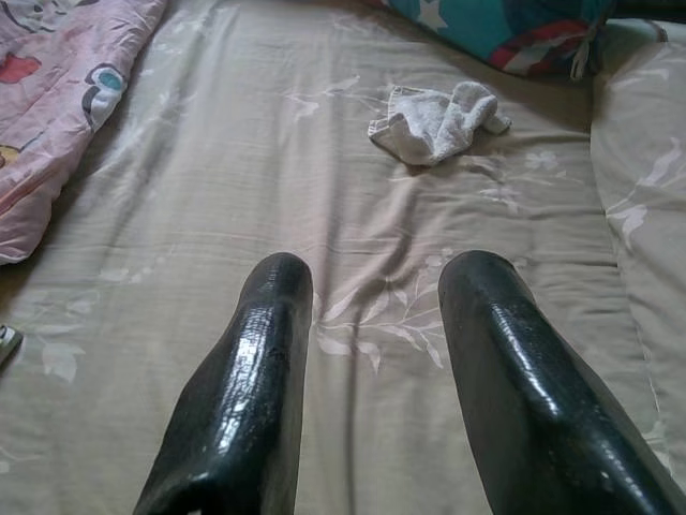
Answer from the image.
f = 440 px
Which one is closer up, point (x=419, y=424) or point (x=213, y=277)? Tell me briefly. Answer: Weighing point (x=419, y=424) against point (x=213, y=277) for camera distance, the nearer is point (x=419, y=424).
How far apart, point to point, are point (x=355, y=91) and point (x=266, y=73)? Tell me briefly. Answer: The 3D distance between point (x=355, y=91) and point (x=266, y=73) comes to 14.6 cm.
Range to point (x=355, y=91)? Tell me briefly. Answer: Looking through the camera, point (x=355, y=91) is about 65.7 cm away.
From the camera, how far is point (x=266, y=73)? Tell me briefly. Answer: Point (x=266, y=73) appears at a camera distance of 68.0 cm.
Tell me if point (x=62, y=496) is nearer to the camera than 77 cm. (Y/N) Answer: Y
For the log: distance between point (x=213, y=277) and point (x=517, y=336)? Tell me briefly. Answer: A string stretched from point (x=213, y=277) to point (x=517, y=336) would measure 40.4 cm.
